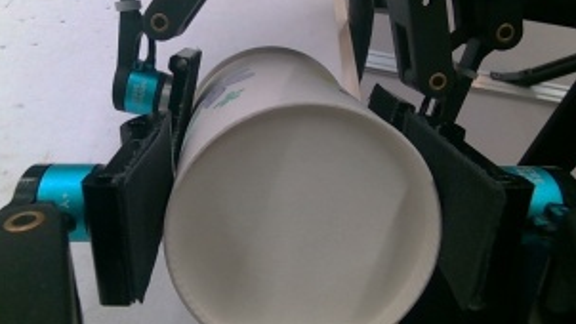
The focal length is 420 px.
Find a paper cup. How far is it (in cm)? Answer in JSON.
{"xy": [304, 214], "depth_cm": 8.0}
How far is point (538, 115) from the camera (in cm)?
104.1
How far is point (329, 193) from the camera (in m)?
0.080
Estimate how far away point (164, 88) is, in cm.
12.9
